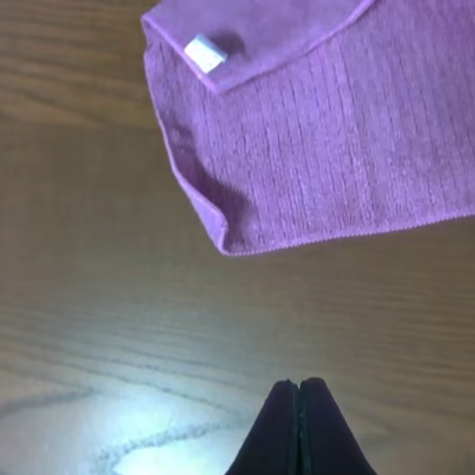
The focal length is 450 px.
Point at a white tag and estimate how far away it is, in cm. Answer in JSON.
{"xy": [206, 54], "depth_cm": 27.0}
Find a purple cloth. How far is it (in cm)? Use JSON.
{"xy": [390, 115], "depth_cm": 28.8}
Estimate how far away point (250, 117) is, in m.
0.296
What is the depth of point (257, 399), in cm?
28.6
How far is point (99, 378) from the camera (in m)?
0.297
